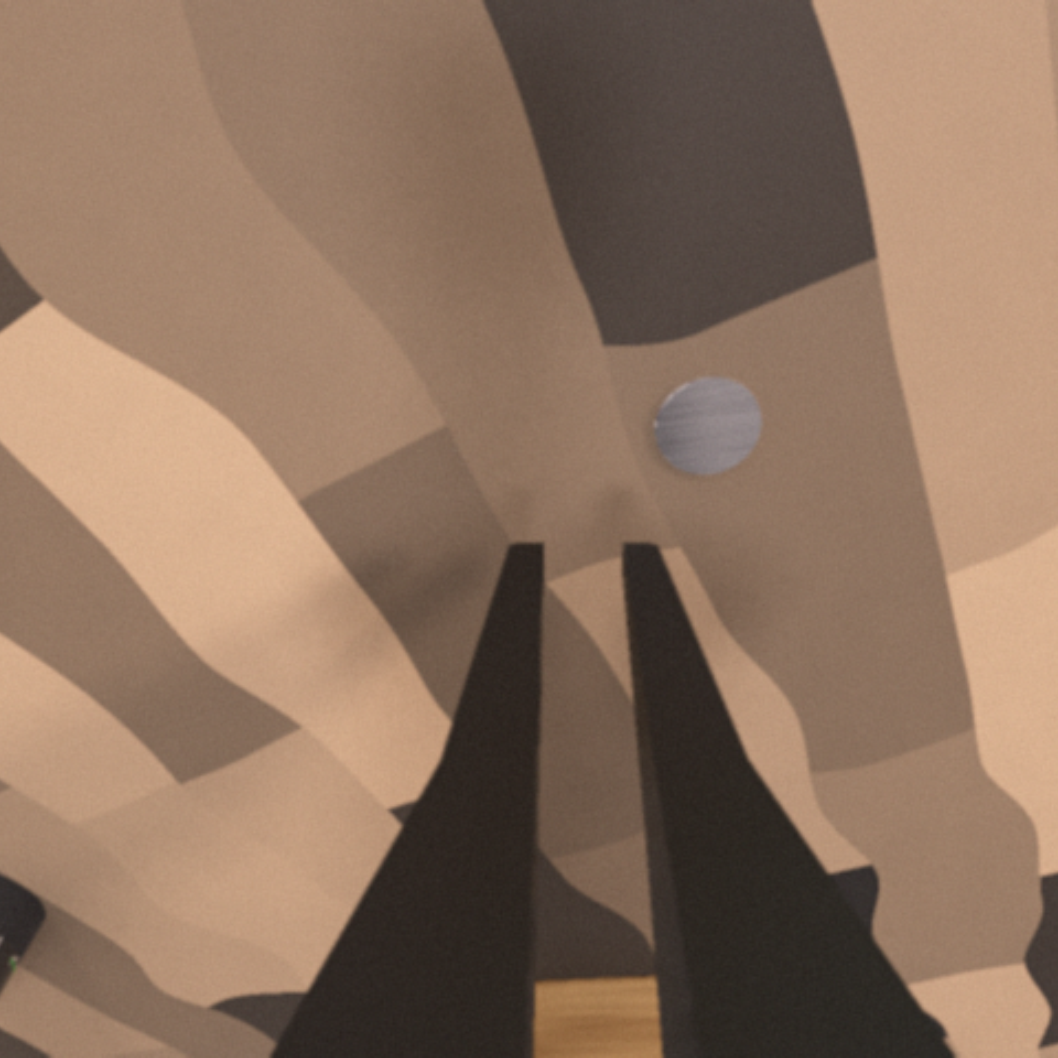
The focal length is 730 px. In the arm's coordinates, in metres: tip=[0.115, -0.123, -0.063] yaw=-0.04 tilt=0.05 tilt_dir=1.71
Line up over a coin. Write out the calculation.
Coin: pixel (708, 424)
Where the gripper would land: (580, 469)
Offset right in the picture ≈ 0.025 m
Offset up in the picture ≈ 0.012 m
Picture right, in the arm's axes = (cos(yaw), sin(yaw)) = (cos(-0.04), sin(-0.04)) = (0.999, -0.040)
Picture up, in the arm's axes = (-sin(yaw), cos(yaw)) = (0.040, 0.999)
Move = offset right × picture right + offset up × picture up = 0.025 × (0.999, -0.040) + 0.012 × (0.040, 0.999) = (0.025, 0.011) m
Target = tip + move = (0.115, -0.123) + (0.025, 0.011) = (0.140, -0.112) m
Length of the move = √(0.025² + 0.011²) = 0.027 m
Already lined up (within 0.02 m)? 0.027 ≥ 0.02, so no
